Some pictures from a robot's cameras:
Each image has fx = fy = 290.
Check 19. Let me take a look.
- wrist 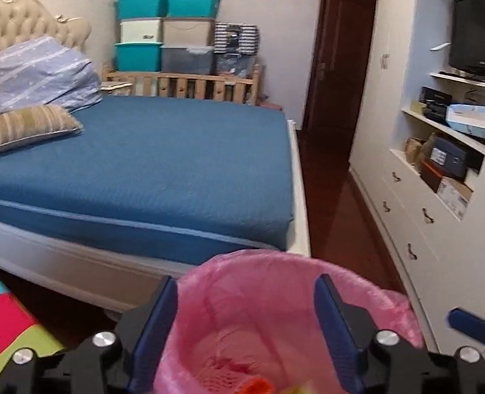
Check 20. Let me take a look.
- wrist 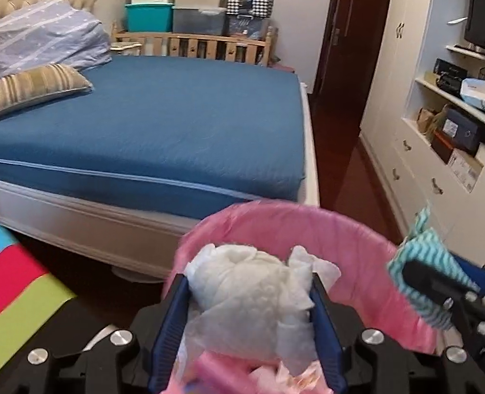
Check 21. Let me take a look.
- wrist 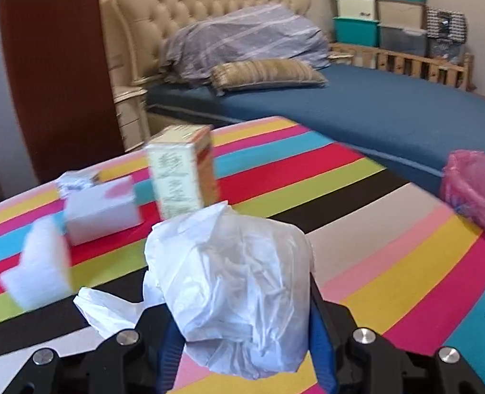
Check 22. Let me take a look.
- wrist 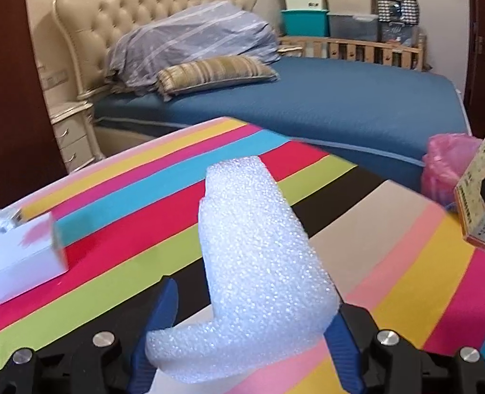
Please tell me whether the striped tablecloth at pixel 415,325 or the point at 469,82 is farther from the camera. The point at 469,82.
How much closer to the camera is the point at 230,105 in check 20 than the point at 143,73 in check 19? 1842mm.
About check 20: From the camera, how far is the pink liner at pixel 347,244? 307mm.
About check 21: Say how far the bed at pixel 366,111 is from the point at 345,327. 1148mm.
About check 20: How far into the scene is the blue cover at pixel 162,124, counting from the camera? 843mm.
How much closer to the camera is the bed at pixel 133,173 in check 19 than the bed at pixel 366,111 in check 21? 235mm.
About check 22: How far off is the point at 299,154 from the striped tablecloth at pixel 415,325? 268mm.
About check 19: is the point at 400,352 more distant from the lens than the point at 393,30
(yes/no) No.
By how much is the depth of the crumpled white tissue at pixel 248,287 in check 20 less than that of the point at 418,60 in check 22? 2250mm.
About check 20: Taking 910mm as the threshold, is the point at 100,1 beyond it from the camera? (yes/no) Yes.
